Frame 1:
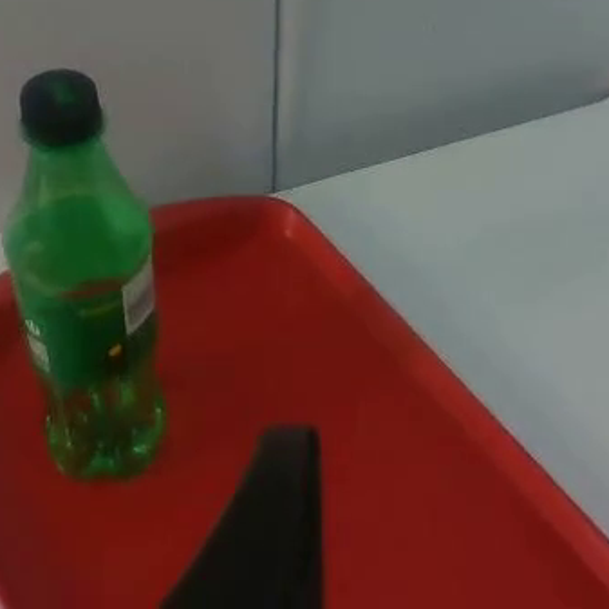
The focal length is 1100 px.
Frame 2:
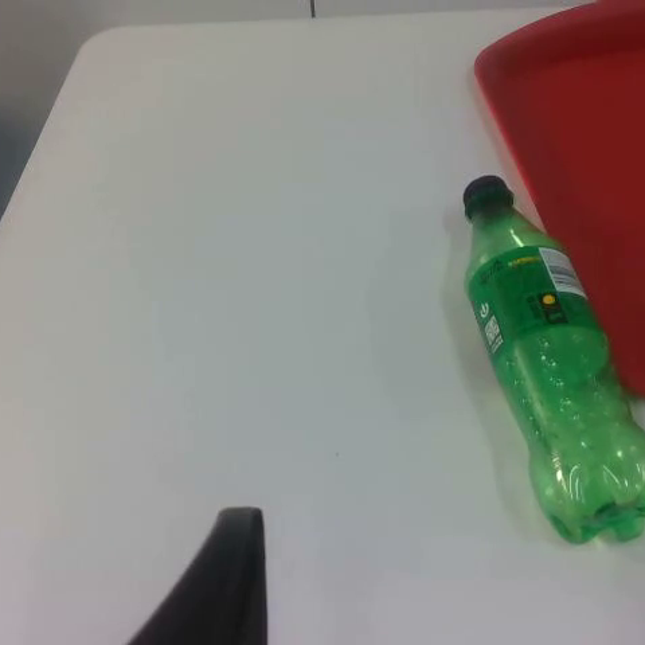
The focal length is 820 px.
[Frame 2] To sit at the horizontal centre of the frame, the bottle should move left.
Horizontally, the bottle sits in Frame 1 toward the left.
